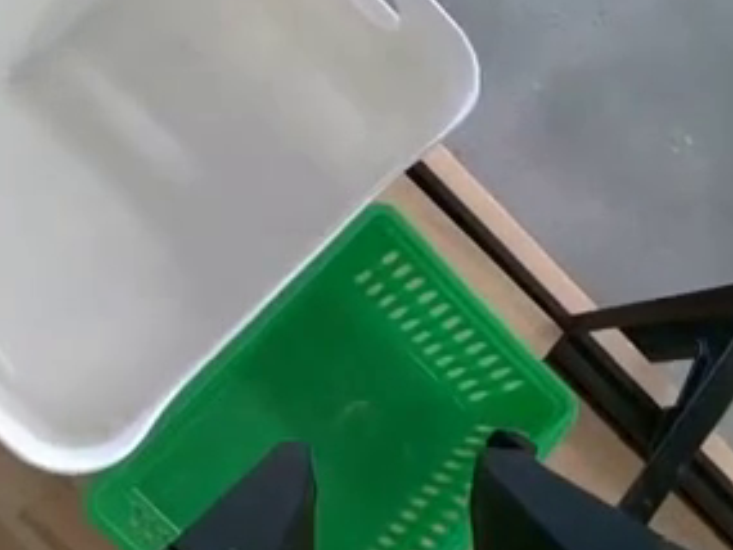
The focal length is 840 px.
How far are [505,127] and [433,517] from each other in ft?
3.968

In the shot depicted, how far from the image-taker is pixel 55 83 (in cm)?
32.6

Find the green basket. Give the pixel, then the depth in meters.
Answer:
(381, 407), 0.358 meters

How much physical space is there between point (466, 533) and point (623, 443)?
7.14 inches

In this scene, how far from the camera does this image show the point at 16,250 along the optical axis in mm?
314

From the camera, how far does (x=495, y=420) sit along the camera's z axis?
35.2cm

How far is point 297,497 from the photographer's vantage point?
0.277ft

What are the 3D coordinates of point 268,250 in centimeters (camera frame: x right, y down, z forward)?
(-4.0, -0.9, 33.6)

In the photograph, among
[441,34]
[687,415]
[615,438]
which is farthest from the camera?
[615,438]

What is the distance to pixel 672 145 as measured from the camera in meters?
1.575

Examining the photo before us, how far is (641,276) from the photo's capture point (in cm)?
149.6

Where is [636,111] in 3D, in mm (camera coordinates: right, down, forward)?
(486, -292, 1562)

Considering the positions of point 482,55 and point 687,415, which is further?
point 482,55

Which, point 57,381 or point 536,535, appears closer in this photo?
point 536,535

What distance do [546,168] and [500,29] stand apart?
0.258 metres

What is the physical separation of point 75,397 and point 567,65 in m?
1.374

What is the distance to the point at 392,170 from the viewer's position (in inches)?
11.74

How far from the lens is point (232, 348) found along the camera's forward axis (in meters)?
0.273
